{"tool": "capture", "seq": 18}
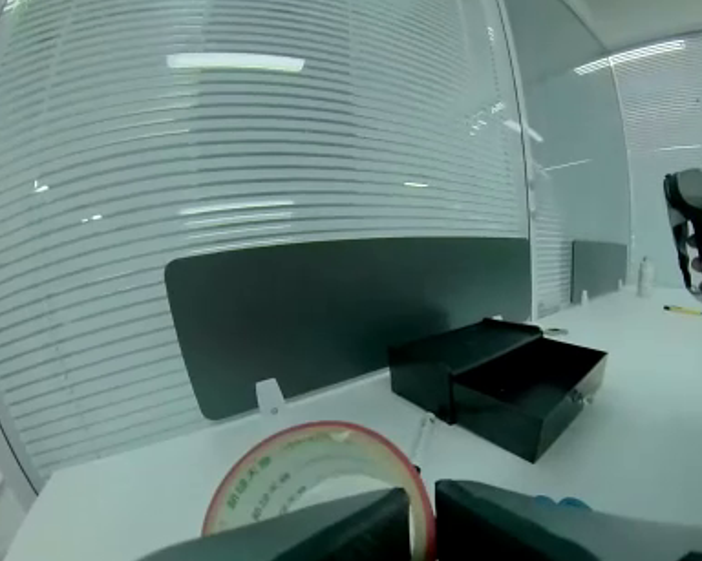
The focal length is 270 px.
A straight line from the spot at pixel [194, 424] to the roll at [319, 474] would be 35.8 centimeters long.
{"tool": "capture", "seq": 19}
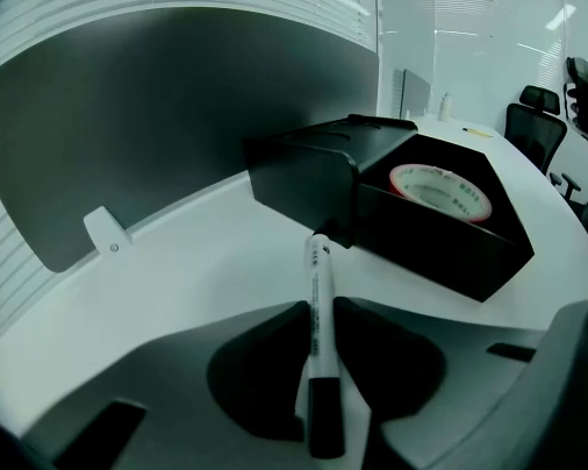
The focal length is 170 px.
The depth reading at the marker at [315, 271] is 12.1 centimeters.
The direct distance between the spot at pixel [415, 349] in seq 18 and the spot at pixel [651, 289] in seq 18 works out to 129.0 centimeters.
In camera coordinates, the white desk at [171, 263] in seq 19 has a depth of 15.3 centimeters.
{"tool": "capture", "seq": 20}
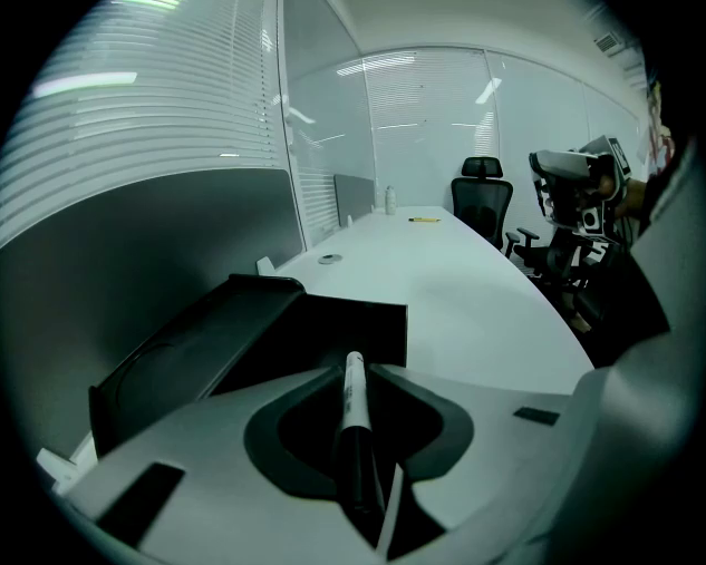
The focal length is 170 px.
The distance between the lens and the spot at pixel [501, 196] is 101.8 centimeters.
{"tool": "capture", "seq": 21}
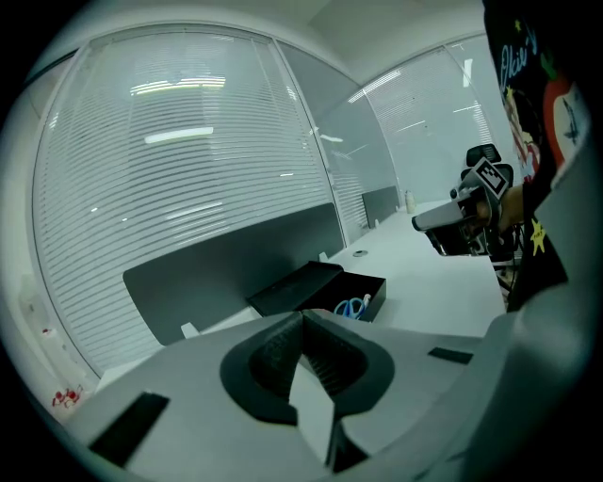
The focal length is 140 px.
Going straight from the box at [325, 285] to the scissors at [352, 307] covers 8.0 centimeters.
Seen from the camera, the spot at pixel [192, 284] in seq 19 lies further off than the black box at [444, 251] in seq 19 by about 4.7 centimeters.
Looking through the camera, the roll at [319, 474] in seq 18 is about 11.7 centimeters away.
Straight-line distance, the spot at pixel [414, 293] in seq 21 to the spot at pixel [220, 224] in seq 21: 54.9 centimeters.
